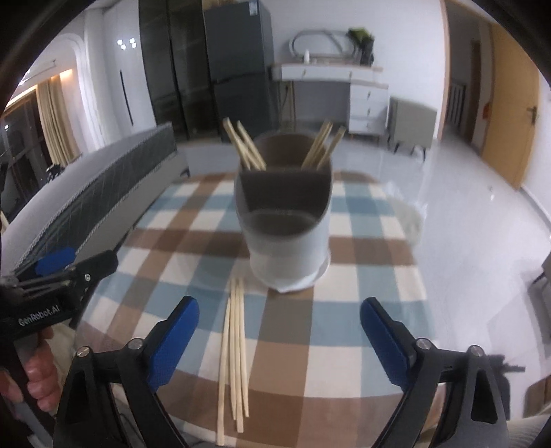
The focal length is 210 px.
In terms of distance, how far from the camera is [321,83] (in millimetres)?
1740

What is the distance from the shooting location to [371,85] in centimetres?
130.3

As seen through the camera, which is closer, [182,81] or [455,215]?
[455,215]

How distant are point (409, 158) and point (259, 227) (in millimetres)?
1777

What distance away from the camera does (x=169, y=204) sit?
0.480 m

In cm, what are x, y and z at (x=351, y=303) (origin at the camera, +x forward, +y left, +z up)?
(26.3, -9.4, -8.5)

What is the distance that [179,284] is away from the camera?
0.997 ft

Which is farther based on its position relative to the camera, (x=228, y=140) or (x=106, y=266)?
(x=228, y=140)

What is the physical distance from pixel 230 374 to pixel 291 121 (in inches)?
89.17

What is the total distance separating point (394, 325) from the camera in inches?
3.18

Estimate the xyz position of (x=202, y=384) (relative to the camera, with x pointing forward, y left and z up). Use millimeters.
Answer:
(194, 91, -169)

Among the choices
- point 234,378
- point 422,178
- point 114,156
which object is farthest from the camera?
point 422,178

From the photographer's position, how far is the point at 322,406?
0.172 m

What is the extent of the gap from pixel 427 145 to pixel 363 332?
6.005 ft

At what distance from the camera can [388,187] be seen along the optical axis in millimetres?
982

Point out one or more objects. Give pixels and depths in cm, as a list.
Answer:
- fridge (238, 62): 126.1 cm
- loose chopsticks (235, 355): 22.1 cm
- holder (284, 221): 22.9 cm
- dresser (327, 73): 129.5 cm
- table (362, 276): 29.3 cm

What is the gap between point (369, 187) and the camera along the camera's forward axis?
467 mm

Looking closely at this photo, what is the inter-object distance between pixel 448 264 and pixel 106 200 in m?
1.462
